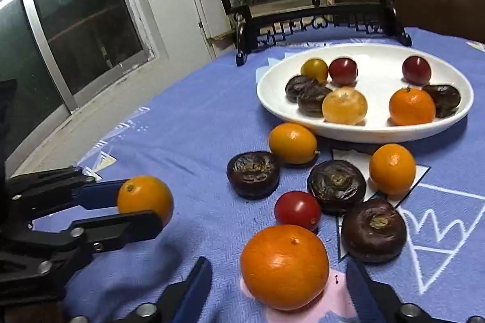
* **the bigger orange @ <283, 261> width:** 1.7 inches
* **the bigger orange @ <283, 261> to the red tomato @ <299, 208> dist:** 1.9 inches
* **the bigger orange @ <283, 261> or the dark fruit @ <374, 231> in front:** the bigger orange
